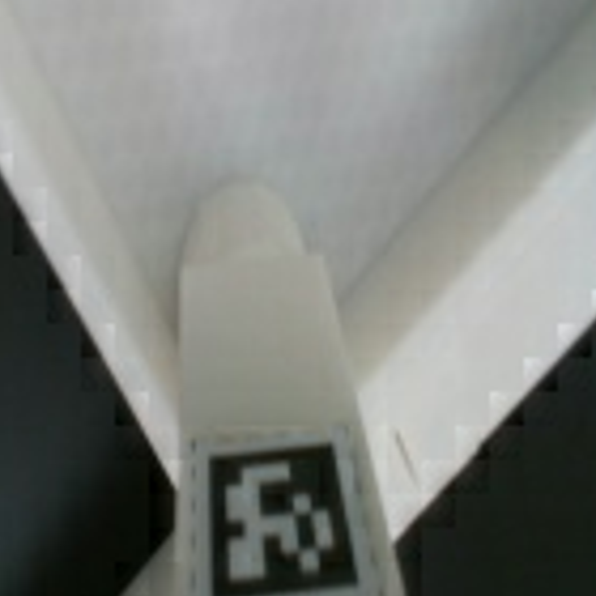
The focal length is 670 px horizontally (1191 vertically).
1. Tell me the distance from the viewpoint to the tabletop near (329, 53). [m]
0.168
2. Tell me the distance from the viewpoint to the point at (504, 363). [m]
0.166
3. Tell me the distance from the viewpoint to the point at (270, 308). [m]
0.105
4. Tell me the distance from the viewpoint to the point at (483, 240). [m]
0.164
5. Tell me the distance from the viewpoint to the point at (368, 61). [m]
0.170
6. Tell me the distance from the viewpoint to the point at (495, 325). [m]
0.165
